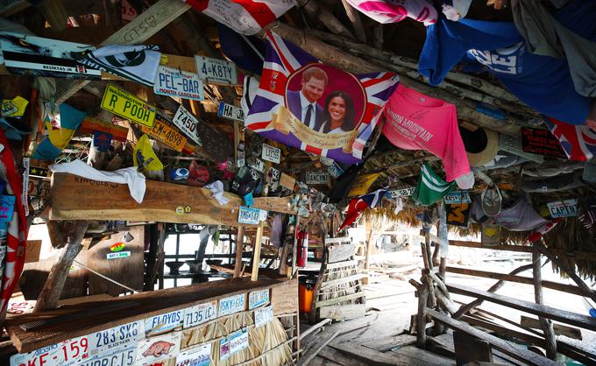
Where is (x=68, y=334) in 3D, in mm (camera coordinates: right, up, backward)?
(-2392, -1578, -3086)

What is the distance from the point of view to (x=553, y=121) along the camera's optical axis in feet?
10.4

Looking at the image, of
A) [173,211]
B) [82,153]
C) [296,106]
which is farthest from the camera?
[82,153]

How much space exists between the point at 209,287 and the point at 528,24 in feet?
17.9

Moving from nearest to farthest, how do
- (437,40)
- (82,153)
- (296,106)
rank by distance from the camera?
(437,40), (296,106), (82,153)

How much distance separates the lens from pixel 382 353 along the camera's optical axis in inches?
297

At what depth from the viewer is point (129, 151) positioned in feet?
13.4

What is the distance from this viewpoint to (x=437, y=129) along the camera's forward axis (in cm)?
336

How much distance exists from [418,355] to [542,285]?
4.01 m

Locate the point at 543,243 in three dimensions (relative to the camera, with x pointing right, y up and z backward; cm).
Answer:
(699, -173, -841)

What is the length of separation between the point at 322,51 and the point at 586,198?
7093mm

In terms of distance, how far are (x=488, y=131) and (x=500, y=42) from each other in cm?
208

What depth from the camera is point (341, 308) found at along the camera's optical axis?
10.0m

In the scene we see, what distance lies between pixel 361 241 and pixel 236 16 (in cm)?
1410

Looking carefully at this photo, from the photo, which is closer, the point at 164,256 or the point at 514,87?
the point at 514,87

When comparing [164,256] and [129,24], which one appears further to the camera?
[164,256]

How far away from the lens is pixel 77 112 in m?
3.33

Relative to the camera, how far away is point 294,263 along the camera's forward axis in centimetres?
679

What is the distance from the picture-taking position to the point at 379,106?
320 cm

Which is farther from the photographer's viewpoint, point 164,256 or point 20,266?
point 164,256

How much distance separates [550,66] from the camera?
7.69 feet

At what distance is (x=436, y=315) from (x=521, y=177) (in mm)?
4134

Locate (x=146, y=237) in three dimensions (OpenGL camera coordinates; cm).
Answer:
(-445, -161, -870)
